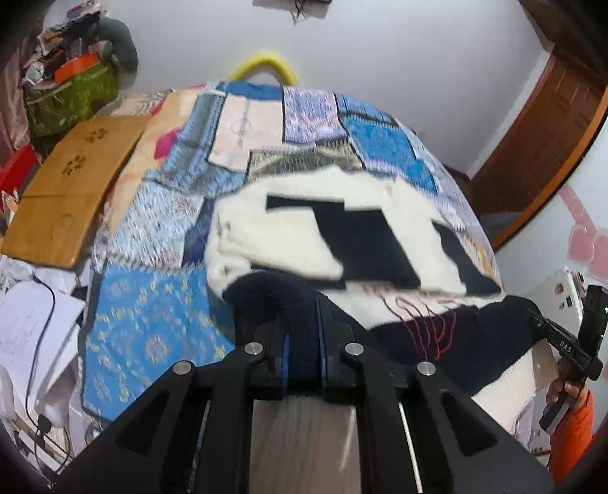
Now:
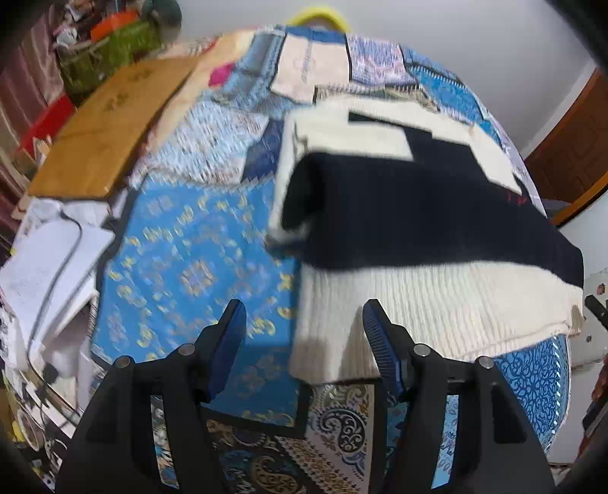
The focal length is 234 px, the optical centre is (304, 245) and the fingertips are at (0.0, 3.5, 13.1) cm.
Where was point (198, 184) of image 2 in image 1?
[148, 267]
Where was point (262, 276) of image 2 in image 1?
[202, 349]
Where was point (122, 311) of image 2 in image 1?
[103, 374]
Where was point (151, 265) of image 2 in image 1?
[121, 338]
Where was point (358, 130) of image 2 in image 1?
[273, 218]
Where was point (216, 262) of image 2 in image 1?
[169, 337]
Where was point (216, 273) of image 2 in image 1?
[170, 345]
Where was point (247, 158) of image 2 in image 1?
[185, 243]
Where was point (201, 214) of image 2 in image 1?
[153, 295]
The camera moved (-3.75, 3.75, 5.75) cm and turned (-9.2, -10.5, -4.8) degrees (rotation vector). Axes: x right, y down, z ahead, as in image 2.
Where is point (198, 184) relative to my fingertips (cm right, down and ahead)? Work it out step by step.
In image 1: (148, 267)
Lens distortion: too large to triangulate
Estimated depth ≈ 22.8 cm
Right of the camera ≈ -11.5 cm
Down from the camera ≈ -6.6 cm
From the fingertips = (right, down, depth) - fingertips = (-11.5, -6.6, 22.8) - (0.0, 3.5, 13.1) = (-11.5, -10.1, 9.7) cm
Between the fingers? no
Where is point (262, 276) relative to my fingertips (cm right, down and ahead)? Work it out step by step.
In image 1: (202, 349)
Lens distortion: too large to triangulate
Estimated depth ≈ 17.0 cm
Right of the camera = (x - centre x) * depth / focal length = (262 - 304) * 17.0 / 234 = -3.1 cm
Down from the camera = (y - centre y) * depth / focal length = (276 - 245) * 17.0 / 234 = 2.3 cm
From the fingertips = (right, down, depth) - fingertips = (-3.1, 2.3, 17.0) - (0.0, 3.5, 13.1) = (-3.1, -1.2, 3.9) cm
Between the fingers? no
